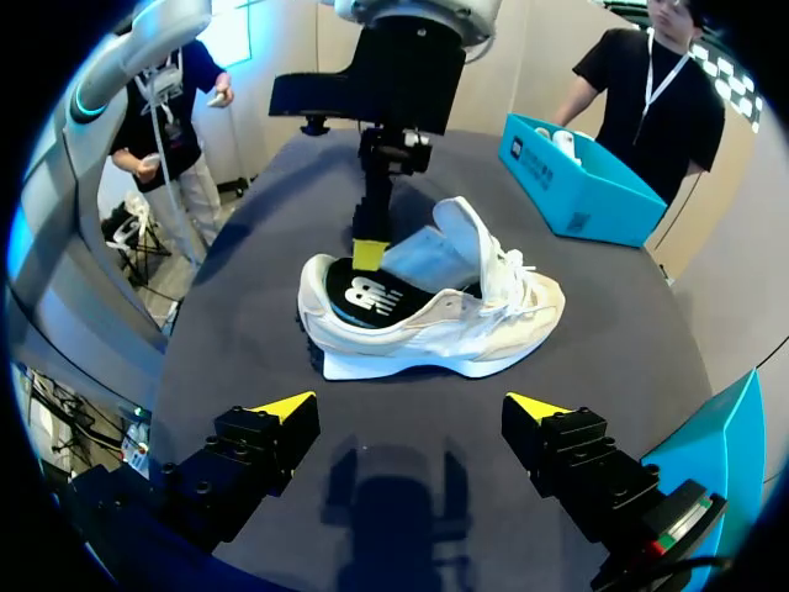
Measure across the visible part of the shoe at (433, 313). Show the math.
Real span ~ 14.0 cm
Opposite edges: (403, 242), (460, 373)
Span in the image = sqrt((460 - 403)**2 + (373 - 242)**2) = 143 px
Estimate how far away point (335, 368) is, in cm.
25.0
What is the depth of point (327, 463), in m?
0.204
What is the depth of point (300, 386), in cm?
24.7
